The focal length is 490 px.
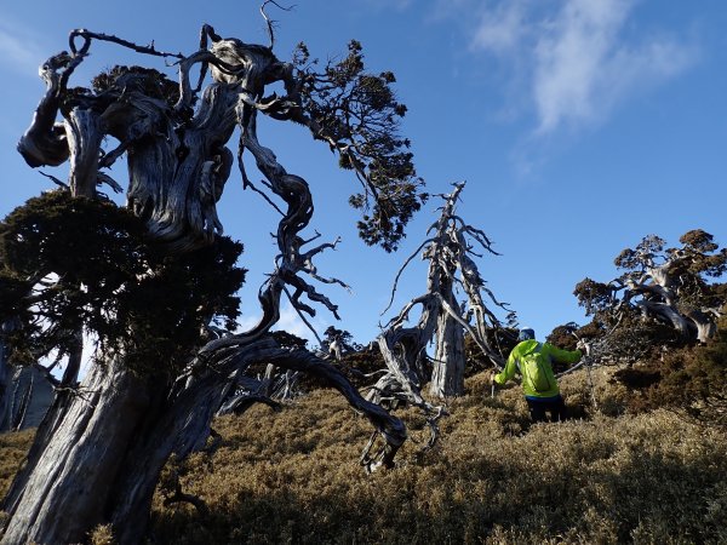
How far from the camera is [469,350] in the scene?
22.5m

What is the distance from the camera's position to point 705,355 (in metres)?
7.78

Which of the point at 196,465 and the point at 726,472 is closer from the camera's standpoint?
the point at 726,472

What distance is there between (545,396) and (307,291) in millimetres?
6038

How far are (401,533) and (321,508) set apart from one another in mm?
1658

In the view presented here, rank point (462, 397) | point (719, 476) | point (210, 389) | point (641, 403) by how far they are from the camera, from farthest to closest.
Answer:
point (462, 397)
point (641, 403)
point (210, 389)
point (719, 476)

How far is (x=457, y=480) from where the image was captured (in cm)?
766

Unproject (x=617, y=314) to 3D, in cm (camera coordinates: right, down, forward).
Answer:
(1117, 184, 2158)

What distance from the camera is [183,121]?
29.6 feet

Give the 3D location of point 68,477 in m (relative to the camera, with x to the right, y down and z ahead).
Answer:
(-3.79, 2.64, 6.30)

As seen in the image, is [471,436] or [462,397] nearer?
[471,436]

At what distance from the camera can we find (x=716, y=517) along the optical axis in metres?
4.94

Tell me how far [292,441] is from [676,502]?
8.62 m

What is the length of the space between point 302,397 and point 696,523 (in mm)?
15237

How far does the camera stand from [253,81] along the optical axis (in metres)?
10.0

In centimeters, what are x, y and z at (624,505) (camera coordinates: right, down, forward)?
(307, 275, 577)

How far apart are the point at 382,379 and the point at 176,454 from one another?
545cm

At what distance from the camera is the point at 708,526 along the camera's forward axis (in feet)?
16.5

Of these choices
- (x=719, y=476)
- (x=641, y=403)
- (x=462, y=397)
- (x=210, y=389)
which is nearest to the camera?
(x=719, y=476)

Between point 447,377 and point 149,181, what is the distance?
34.7 ft

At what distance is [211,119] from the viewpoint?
30.5 feet

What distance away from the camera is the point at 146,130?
8.05 m

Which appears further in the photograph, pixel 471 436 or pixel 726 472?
pixel 471 436
